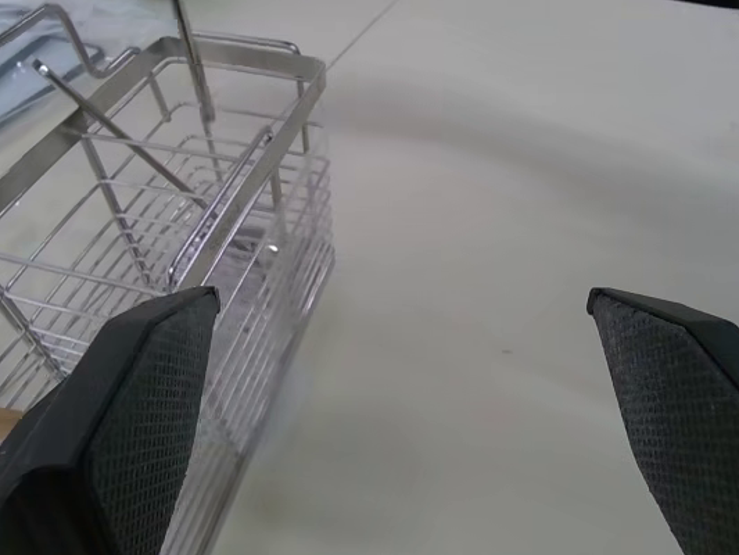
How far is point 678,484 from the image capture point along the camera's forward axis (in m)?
0.077

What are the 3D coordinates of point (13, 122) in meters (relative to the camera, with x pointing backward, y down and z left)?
(-0.452, -0.132, 0.304)

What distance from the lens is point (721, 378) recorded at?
0.224ft

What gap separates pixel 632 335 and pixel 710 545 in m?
0.032

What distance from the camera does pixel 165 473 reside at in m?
0.074

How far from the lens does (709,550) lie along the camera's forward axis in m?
0.071

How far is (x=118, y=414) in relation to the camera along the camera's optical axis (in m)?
0.063

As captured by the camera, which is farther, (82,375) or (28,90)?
(28,90)

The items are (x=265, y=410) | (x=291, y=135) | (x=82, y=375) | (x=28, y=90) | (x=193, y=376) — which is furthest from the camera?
(x=28, y=90)

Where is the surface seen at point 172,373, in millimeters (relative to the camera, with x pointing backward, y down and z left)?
(-78, 14, 28)

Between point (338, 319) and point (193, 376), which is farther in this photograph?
point (338, 319)

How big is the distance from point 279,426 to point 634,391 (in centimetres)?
21.1

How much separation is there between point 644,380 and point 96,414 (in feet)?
0.255

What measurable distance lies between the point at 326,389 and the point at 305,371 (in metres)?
0.016

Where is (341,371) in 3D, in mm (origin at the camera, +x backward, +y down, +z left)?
(-295, 50, 15)

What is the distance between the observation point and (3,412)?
7.22 inches

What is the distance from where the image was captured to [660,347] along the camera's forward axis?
82mm

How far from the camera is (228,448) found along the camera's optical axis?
0.871ft

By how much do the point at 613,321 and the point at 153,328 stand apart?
2.99 inches

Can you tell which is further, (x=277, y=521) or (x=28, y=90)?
(x=28, y=90)

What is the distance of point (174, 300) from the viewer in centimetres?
8.8

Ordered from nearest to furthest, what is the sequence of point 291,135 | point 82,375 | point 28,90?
point 82,375
point 291,135
point 28,90
